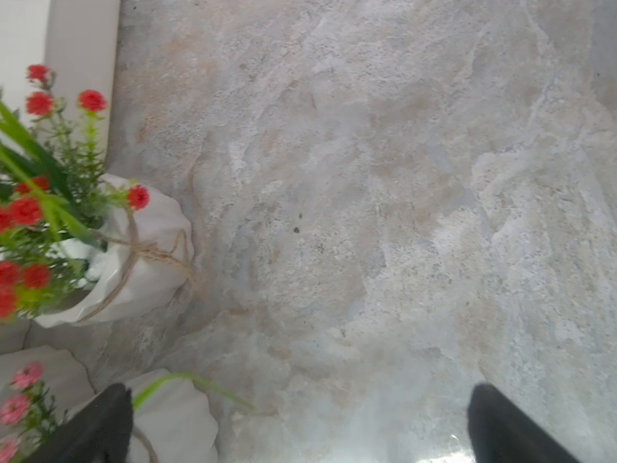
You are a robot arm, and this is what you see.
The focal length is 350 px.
so is the red-blossomed pot located at <153, 282> left of the tool tip or what
(yes/no)
Yes.
If the hand keeps moving straight where it points, how far until the fingertips are level with the red-blossomed pot located at <153, 282>? Measure in m. Number only.
0.128
